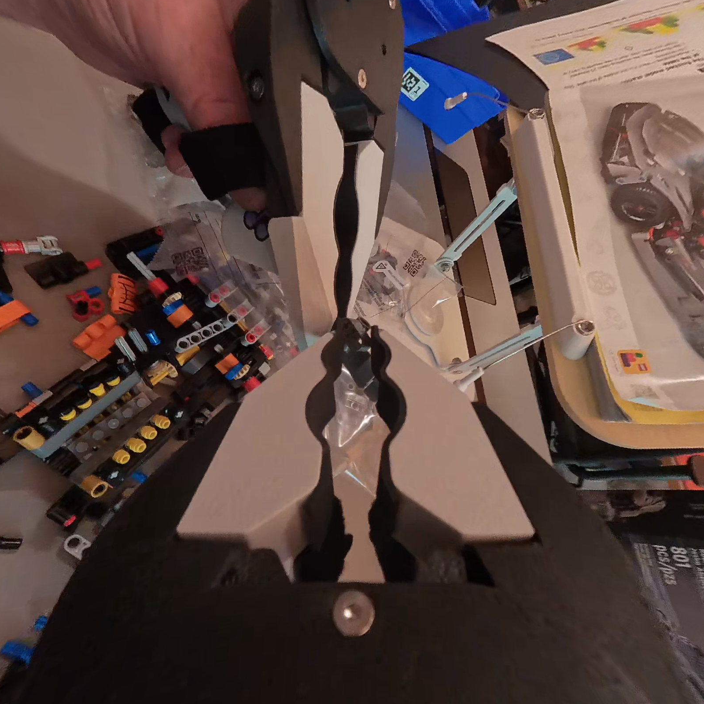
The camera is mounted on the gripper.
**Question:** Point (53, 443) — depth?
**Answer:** 0.163 m

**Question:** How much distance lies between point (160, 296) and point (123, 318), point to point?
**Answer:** 0.029 m

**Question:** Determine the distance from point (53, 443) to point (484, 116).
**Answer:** 0.652 m

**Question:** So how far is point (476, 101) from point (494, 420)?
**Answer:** 0.599 m

